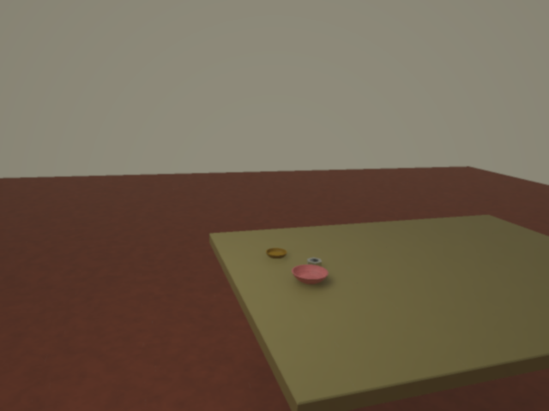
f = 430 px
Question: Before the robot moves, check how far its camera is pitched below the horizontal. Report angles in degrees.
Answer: 15

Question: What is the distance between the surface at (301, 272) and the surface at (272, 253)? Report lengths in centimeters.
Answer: 14.2

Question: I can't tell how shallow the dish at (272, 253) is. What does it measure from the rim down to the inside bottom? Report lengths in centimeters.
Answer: 0.8

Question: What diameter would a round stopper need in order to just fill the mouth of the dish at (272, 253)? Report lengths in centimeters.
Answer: 5.0

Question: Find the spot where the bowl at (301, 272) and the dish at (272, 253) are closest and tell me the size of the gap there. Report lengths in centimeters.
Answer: 9.5

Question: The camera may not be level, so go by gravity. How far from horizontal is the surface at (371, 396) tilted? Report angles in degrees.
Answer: 90

